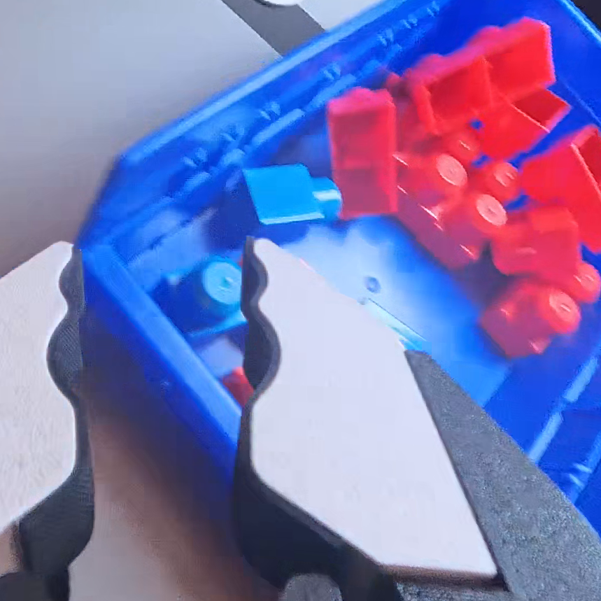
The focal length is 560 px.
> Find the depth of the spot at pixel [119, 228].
221 millimetres
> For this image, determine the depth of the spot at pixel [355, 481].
76 millimetres
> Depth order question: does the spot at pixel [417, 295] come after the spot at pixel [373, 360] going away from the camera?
yes
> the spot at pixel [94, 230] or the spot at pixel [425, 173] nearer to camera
the spot at pixel [94, 230]
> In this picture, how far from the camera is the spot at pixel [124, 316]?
214 millimetres
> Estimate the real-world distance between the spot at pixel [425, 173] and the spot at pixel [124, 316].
206 millimetres
